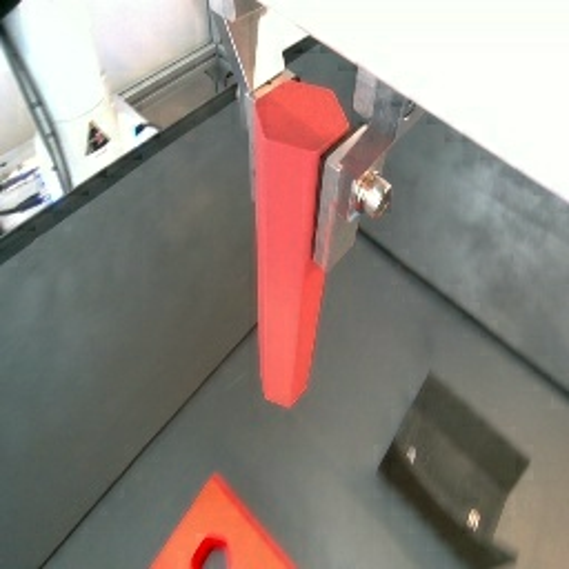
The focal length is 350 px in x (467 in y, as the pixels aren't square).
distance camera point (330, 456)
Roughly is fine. 41 cm.
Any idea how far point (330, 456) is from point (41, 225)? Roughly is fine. 37 cm.
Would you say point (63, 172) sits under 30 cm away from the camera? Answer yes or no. No.
